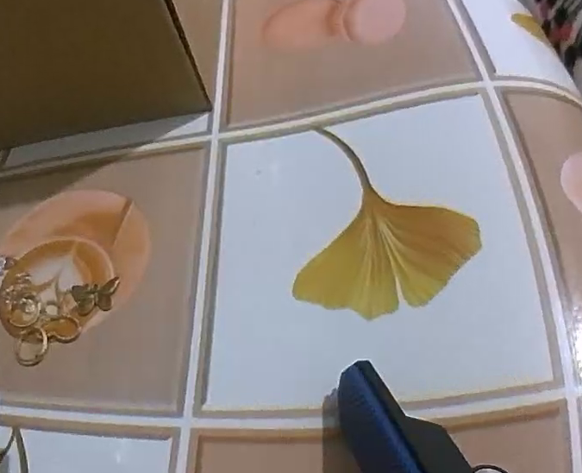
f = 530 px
(1) So how far away from us is the spot at pixel column 472, row 337 in this picture (cm)? A rough figure will do. Just the number.
Solution: 12
(2) Compute the depth of the spot at pixel column 139, row 77 in camera coordinates. (in cm) A rough figure will do. Just the number.
Solution: 17
(3) What's the distance to the spot at pixel column 3, row 287 from the camera position (cm)? A rough figure will do. Just the number.
Solution: 16
(4) How far away from the viewer does the spot at pixel column 348, row 202 sit (cm)? A rough figure will do. Just the number.
Solution: 15
(5) Which is more close to camera, the spot at pixel column 510, row 441 or the spot at pixel column 344, row 364?
Solution: spot at pixel column 510, row 441
(6) What depth does the camera see the spot at pixel column 406, row 230 at (cm)? A rough figure will do. Just the number.
Solution: 14
(7) What's the spatial distance between the spot at pixel column 3, row 287 and the spot at pixel column 472, row 337 (cm)? A rough figure will do. Just the number.
Solution: 15
